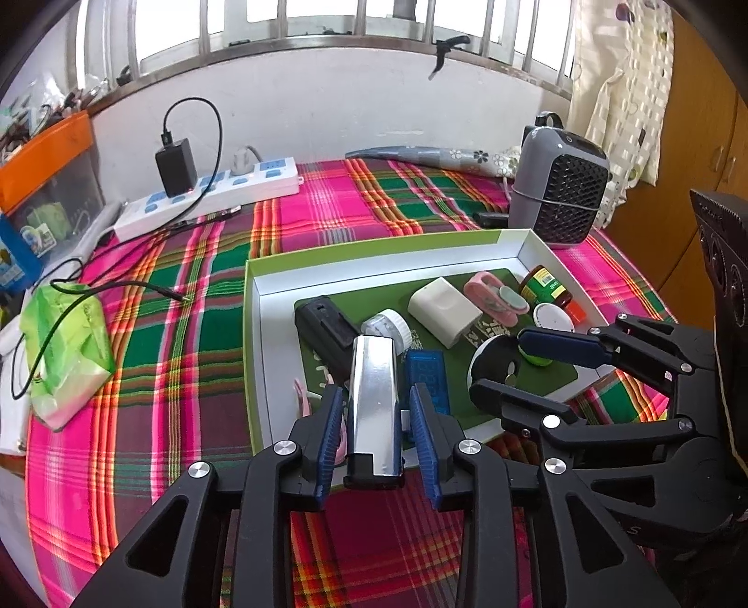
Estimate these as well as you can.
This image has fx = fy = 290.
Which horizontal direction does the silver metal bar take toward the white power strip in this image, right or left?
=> left
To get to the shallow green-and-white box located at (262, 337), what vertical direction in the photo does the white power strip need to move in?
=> down
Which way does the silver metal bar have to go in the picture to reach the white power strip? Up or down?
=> up
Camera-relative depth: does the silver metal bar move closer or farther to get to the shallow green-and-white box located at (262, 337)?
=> farther
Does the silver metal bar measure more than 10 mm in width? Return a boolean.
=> True
